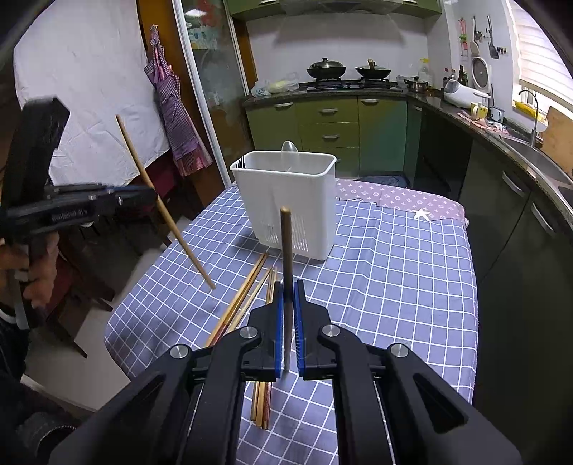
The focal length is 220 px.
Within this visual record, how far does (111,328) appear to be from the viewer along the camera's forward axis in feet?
0.991

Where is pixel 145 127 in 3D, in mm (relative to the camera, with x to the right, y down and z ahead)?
(-789, -616, 965)

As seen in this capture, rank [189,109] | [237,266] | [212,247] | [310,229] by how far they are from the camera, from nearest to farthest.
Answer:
[310,229] → [237,266] → [212,247] → [189,109]

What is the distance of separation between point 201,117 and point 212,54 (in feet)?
1.699

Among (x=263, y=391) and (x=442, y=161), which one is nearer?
(x=263, y=391)

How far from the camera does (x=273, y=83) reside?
5.163 ft

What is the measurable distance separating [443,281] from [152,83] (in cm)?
159.1

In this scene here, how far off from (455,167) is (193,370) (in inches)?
48.30

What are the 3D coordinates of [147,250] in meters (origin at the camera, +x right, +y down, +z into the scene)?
(-1.173, 0.125, 1.628)

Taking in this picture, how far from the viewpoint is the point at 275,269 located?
35.5 centimetres

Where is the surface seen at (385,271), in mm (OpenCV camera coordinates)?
(157, 55, 315)

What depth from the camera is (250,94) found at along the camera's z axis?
1644 millimetres

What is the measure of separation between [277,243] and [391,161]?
5.634 ft

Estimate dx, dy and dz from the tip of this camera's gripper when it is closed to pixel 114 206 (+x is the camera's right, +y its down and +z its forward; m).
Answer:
(-0.143, -0.061, 0.013)

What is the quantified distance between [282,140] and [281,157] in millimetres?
1541

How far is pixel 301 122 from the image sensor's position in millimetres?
1568

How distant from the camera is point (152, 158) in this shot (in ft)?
3.511

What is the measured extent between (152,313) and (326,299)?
0.977 ft

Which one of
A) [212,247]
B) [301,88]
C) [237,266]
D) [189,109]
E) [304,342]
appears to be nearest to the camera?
[304,342]

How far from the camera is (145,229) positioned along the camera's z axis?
1833 millimetres

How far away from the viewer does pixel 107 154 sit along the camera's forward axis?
75.8 centimetres

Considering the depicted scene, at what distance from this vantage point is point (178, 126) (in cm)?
107.0

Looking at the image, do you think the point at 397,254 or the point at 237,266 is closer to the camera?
the point at 397,254

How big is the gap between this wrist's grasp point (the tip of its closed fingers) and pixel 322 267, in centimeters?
22.4

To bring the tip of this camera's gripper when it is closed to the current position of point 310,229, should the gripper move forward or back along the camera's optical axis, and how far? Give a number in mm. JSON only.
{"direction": "forward", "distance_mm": 181}

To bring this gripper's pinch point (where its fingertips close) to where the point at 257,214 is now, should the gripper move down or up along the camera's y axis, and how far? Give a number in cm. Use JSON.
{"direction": "up", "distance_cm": 7.0}

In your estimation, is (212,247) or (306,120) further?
(306,120)
